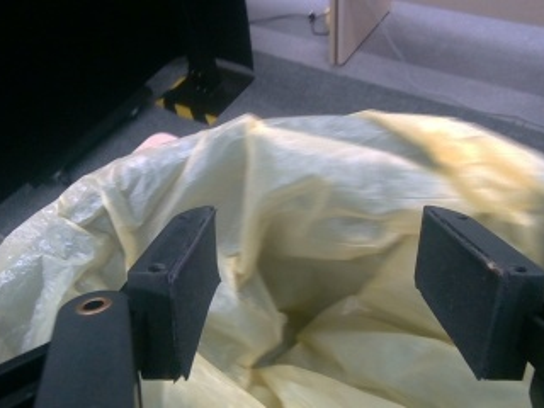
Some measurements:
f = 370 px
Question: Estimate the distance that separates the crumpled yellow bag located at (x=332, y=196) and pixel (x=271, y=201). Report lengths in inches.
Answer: 1.1 in

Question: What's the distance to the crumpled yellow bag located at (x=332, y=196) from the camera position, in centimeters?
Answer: 15.5 cm

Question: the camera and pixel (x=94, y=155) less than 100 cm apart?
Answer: no

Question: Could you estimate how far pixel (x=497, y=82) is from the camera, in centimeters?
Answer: 150.4 cm

